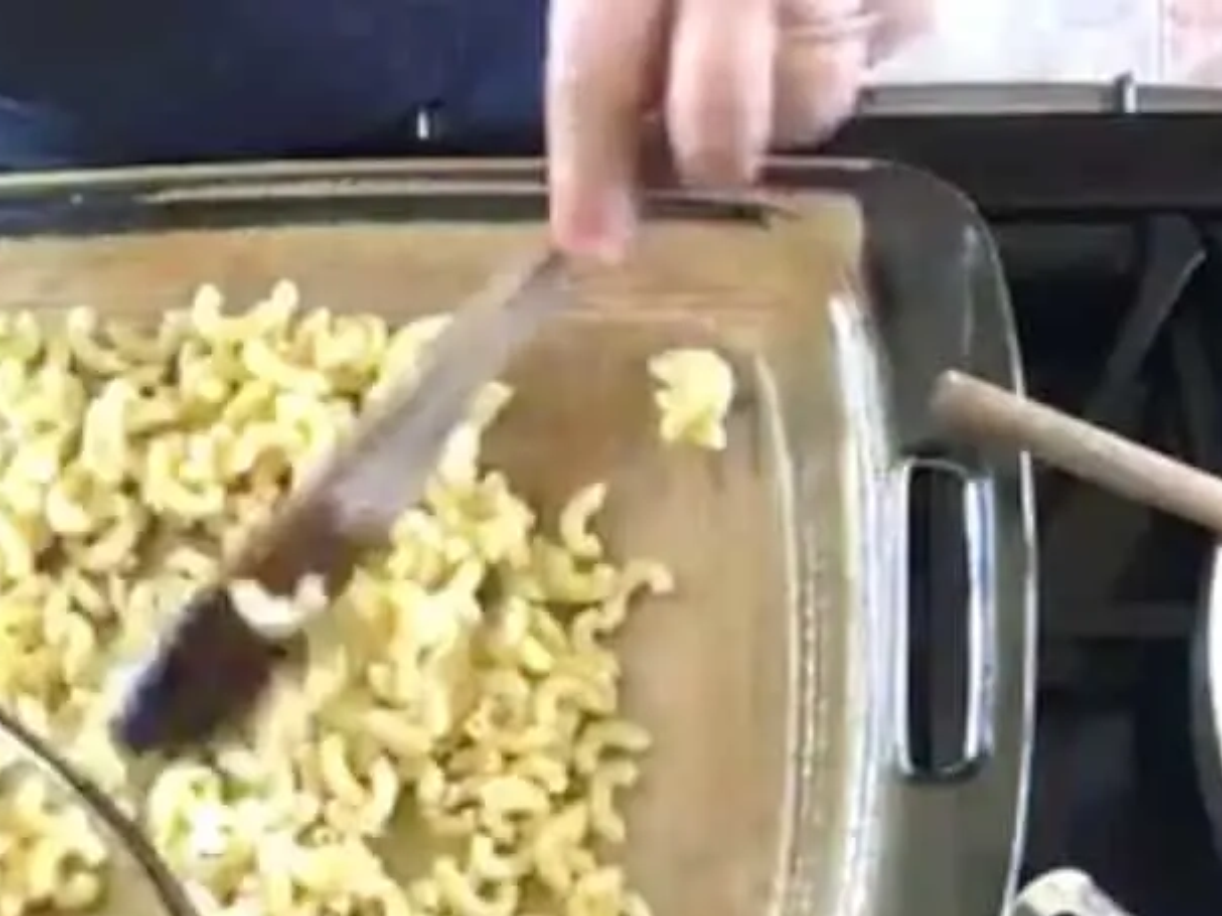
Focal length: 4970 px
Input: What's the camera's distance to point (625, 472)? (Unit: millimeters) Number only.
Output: 1354
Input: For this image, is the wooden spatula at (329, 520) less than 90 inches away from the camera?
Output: yes
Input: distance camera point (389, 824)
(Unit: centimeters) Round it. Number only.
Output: 134
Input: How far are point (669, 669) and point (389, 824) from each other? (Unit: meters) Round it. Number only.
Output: 0.09
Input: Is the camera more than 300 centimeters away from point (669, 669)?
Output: no
